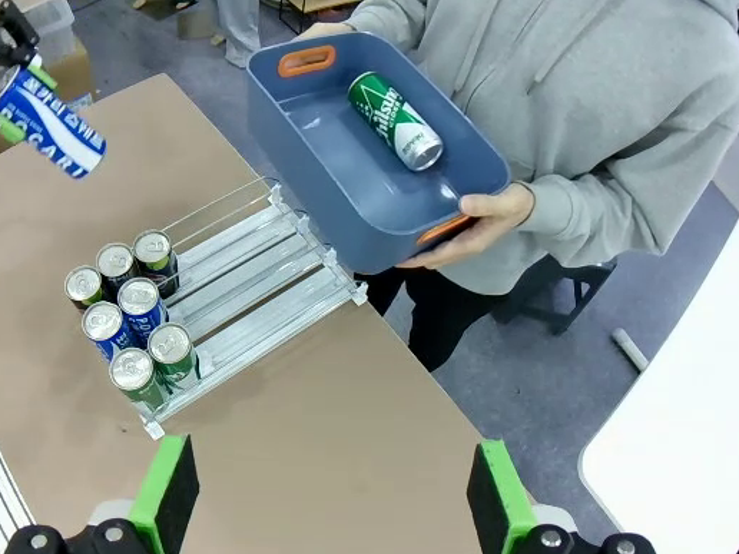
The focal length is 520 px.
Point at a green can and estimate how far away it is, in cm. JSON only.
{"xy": [374, 98], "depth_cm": 60.0}
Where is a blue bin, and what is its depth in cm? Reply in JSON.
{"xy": [387, 198], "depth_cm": 60.6}
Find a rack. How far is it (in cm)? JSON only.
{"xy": [259, 279], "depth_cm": 78.5}
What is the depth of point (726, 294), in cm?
90.6
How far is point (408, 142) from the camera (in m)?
0.575
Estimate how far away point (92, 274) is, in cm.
62.8
